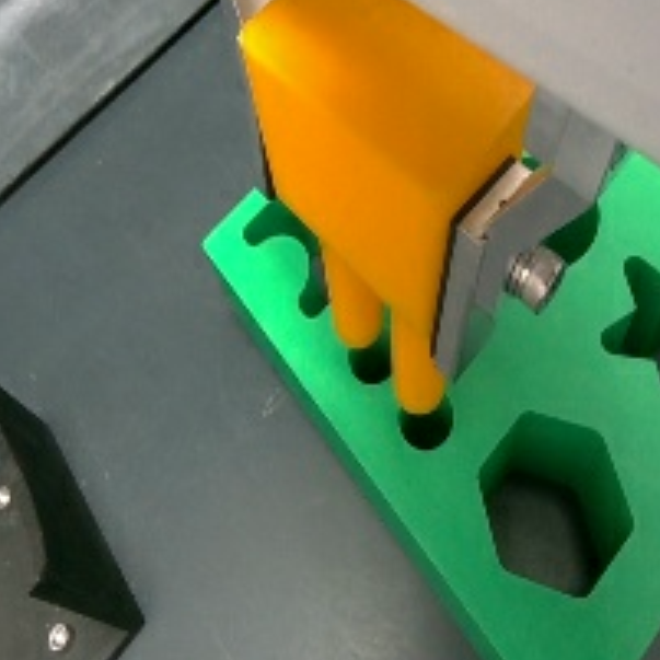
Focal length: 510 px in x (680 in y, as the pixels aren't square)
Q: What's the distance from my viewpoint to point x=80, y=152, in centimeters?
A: 40.7 cm
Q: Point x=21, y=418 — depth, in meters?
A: 0.274 m
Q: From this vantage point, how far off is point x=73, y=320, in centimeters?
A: 33.8 cm
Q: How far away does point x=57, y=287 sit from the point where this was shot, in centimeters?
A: 35.3 cm
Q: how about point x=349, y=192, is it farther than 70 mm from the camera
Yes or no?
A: yes
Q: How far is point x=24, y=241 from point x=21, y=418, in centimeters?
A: 14.8 cm
